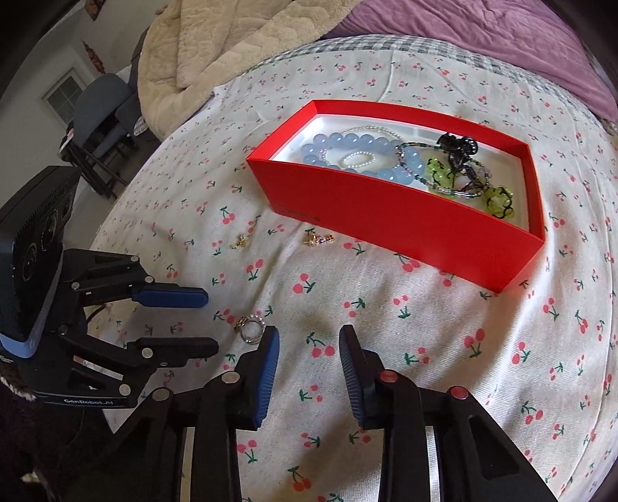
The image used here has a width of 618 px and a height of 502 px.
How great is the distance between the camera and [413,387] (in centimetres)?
7.1

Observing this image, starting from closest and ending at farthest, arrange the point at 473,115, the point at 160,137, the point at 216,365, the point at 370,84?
the point at 216,365, the point at 473,115, the point at 370,84, the point at 160,137

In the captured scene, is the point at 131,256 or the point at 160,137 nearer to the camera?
the point at 131,256

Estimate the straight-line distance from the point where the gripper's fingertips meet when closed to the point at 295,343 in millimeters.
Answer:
17

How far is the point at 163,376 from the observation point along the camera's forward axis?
0.15 m

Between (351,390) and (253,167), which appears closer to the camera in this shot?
(351,390)

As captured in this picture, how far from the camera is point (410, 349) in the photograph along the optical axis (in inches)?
4.64

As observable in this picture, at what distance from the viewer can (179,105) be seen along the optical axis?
45.2 cm

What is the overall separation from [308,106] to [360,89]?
154 mm

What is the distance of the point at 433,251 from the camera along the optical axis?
4.87 inches

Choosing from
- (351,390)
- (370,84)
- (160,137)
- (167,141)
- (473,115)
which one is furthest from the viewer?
(160,137)

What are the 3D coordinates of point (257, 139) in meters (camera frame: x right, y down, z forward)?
(-0.059, -0.149, 0.234)

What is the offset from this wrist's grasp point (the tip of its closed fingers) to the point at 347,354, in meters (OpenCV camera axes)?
(0.015, -0.001, -0.031)

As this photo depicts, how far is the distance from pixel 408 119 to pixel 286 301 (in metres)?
0.16

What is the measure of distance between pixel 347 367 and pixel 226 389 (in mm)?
53

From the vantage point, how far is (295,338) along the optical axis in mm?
143

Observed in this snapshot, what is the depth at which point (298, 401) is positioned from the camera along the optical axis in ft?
0.41

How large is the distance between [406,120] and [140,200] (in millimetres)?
405

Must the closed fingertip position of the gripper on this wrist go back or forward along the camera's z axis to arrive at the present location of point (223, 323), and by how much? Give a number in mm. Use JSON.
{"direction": "forward", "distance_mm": 31}

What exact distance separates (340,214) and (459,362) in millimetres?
113

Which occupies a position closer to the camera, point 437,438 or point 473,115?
point 437,438

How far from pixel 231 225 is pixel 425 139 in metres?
0.17

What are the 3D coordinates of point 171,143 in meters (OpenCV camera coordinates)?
(-0.299, -0.278, 0.396)

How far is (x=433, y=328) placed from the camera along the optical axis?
0.12 m

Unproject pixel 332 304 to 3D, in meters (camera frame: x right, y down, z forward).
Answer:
(0.014, 0.020, 0.145)

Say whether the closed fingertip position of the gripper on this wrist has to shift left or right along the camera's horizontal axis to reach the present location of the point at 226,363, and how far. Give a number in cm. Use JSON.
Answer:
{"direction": "left", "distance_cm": 5.7}

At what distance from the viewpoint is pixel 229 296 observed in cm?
17.0
